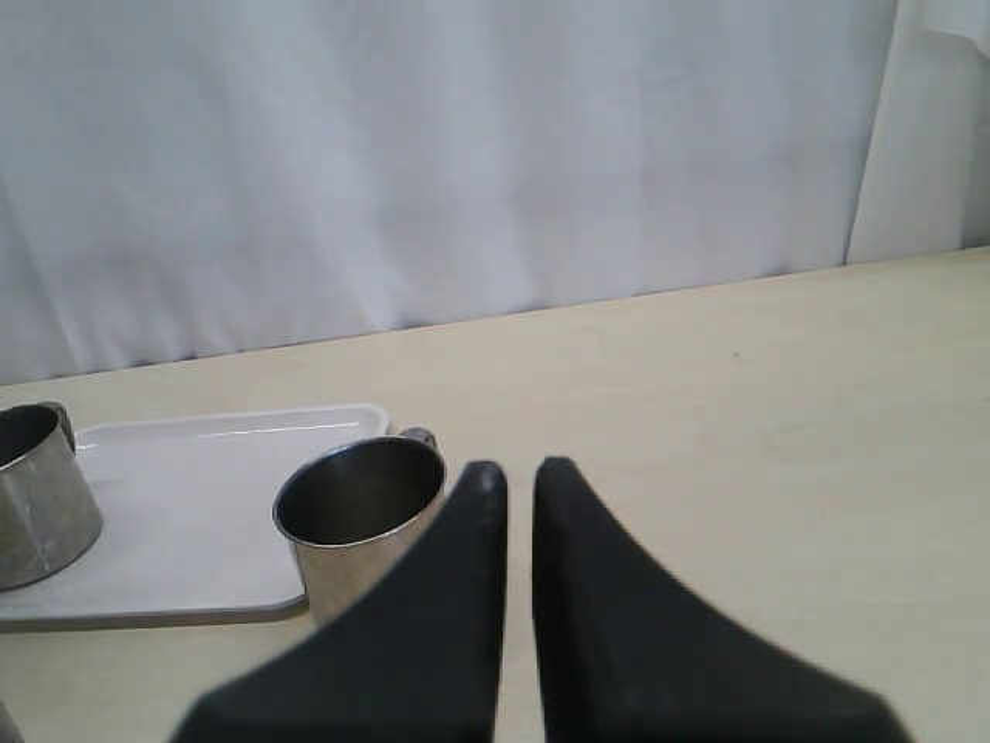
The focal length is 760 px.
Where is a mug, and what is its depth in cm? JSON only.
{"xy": [50, 514], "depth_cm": 45.8}
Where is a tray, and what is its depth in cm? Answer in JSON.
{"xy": [191, 550], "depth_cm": 47.1}
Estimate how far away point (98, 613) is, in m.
0.419
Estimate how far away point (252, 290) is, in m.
0.709
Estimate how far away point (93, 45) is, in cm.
60.2
